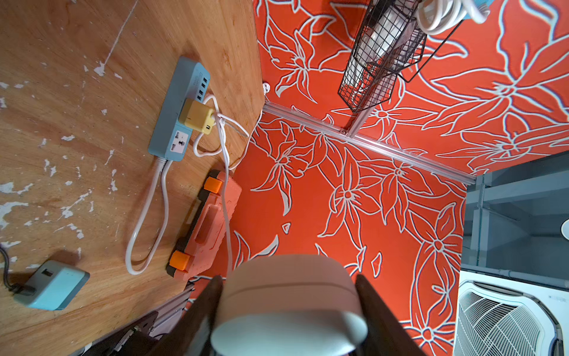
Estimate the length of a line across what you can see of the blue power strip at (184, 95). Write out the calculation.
Physical span ≈ 15.4 cm
Endpoints: (164, 158), (196, 62)
Apparent span = √((196 − 164)² + (158 − 62)²) = 101 px
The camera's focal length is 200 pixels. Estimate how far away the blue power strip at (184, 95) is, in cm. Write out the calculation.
Depth = focal length × physical span / apparent span = 200 × 15.4 / 101 = 30.5 cm
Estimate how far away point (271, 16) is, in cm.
54.1
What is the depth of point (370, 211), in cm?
82.0
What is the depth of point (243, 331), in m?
0.07
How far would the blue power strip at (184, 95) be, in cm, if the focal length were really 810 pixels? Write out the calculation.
Depth = focal length × physical span / apparent span = 810 × 15.4 / 101 = 123.5 cm
